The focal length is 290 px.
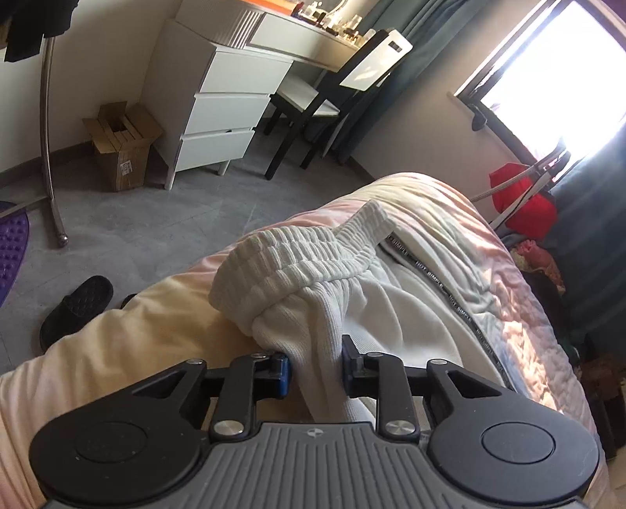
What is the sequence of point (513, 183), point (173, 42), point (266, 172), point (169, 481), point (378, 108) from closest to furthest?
1. point (169, 481)
2. point (173, 42)
3. point (513, 183)
4. point (266, 172)
5. point (378, 108)

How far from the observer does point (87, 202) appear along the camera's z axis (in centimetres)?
80.0

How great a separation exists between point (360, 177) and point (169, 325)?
6.148 ft

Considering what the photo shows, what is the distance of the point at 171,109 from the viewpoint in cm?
80.9

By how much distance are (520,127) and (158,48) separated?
1.92 m

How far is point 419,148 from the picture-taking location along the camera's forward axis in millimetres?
1605

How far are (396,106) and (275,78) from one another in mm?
1004

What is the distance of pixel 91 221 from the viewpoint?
30.58 inches

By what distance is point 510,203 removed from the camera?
3.738 ft

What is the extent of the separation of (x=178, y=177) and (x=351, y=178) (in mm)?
1114

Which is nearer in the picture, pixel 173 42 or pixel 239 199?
pixel 173 42

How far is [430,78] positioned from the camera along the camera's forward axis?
137.3 centimetres

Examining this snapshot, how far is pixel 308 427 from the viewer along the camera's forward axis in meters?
0.06

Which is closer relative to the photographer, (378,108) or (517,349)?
(517,349)

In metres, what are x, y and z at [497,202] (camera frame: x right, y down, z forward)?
(0.890, -0.339, 1.196)

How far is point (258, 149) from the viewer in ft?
4.86

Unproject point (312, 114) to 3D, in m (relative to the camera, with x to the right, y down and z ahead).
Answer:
(-0.011, -0.674, 1.120)

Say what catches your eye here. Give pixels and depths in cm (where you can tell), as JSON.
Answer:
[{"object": "white zip-up jacket", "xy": [391, 298]}, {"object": "red bag", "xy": [534, 217], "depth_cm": 109.0}, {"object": "dark chair", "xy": [333, 89], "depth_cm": 102.9}, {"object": "black slipper", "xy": [74, 305], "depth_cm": 60.0}, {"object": "metal rack pole", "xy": [44, 137]}, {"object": "cardboard box", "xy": [121, 148], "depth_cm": 76.0}]
